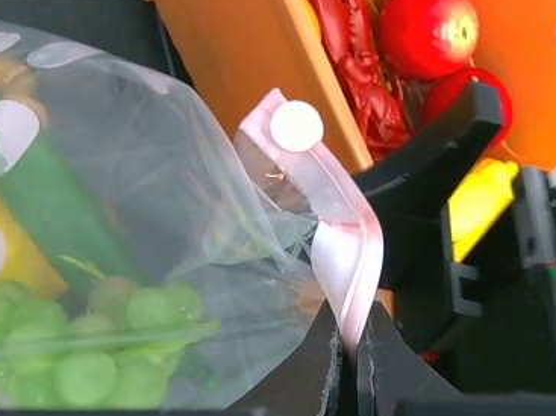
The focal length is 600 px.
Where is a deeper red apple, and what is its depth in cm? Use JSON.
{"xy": [429, 20], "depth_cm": 46.3}
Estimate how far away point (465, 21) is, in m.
0.472
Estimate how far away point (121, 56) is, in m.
0.392
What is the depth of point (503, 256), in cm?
18.6
